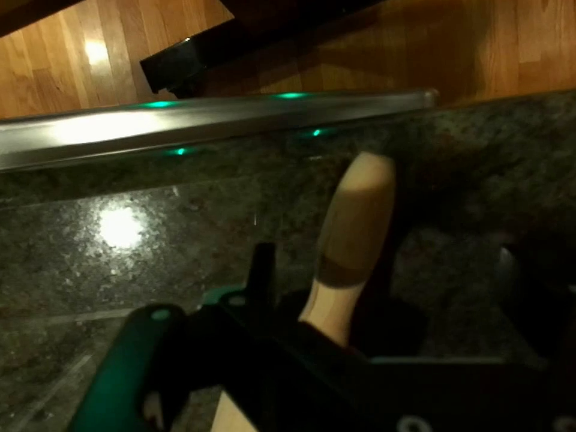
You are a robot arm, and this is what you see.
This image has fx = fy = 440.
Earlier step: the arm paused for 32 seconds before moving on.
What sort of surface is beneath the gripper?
A dark, speckled stone-like countertop
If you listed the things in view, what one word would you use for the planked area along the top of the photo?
Floor
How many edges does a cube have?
Twelve edges
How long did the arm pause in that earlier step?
32 seconds
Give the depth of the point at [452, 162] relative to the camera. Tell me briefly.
The depth of the point at [452, 162] is 18.8 centimetres.
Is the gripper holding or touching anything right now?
It is over a pale wooden object with a rounded end, but it isn't clear whether it is touching it.
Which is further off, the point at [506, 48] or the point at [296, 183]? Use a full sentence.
Of the point at [506, 48] and the point at [296, 183], the one farther from the camera is the point at [506, 48].
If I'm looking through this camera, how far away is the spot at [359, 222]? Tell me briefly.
The spot at [359, 222] sits 16.7 centimetres from the camera.
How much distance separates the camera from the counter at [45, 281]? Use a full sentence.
Seen from the camera, the counter at [45, 281] lies at a depth of 21.9 centimetres.
